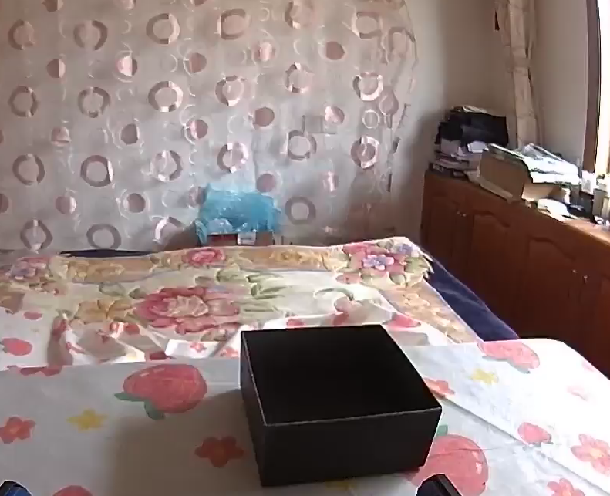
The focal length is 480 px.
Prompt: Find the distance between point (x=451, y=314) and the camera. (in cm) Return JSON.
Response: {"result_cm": 125.5}

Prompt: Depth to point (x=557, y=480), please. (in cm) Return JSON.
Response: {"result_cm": 31.1}

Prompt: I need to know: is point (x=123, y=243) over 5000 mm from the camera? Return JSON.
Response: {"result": false}

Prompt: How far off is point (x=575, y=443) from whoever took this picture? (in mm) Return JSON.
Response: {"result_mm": 357}

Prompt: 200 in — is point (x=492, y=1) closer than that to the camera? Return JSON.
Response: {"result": true}

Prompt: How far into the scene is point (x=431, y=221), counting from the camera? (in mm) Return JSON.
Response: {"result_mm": 2405}

